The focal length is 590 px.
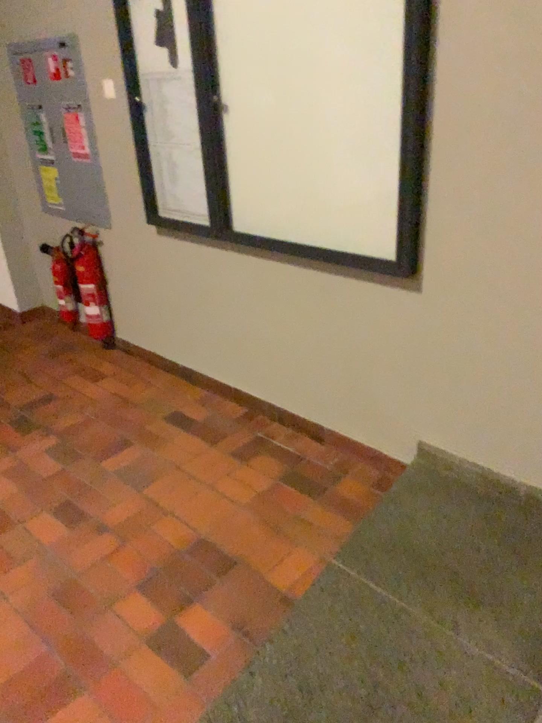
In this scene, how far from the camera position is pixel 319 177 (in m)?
2.18

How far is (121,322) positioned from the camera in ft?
11.9

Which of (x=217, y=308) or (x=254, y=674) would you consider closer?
(x=254, y=674)

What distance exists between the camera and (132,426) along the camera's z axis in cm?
292

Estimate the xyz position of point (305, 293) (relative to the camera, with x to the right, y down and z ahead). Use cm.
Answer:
(15, -25, 245)

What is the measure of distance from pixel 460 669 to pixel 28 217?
12.1 feet

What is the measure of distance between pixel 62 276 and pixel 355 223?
90.1 inches

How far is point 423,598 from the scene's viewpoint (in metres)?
1.69

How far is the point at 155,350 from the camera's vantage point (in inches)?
136

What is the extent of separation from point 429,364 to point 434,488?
45cm

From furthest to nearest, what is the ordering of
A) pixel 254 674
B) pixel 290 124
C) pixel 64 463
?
pixel 64 463
pixel 290 124
pixel 254 674

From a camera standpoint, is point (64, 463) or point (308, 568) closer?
point (308, 568)

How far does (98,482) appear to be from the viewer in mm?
2523

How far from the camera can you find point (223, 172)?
2490mm

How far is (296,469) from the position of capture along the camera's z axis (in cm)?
253

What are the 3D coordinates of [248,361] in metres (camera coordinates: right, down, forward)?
(-0.10, 0.04, 2.87)

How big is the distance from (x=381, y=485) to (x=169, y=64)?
1962 mm

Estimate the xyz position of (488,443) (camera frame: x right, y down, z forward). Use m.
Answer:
(0.76, 0.31, 2.07)

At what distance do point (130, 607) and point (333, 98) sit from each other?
5.95 ft

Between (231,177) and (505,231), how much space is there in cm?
119

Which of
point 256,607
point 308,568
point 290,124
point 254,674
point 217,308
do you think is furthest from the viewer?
point 217,308

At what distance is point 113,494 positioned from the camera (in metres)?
2.45

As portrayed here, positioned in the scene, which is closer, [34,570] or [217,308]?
[34,570]
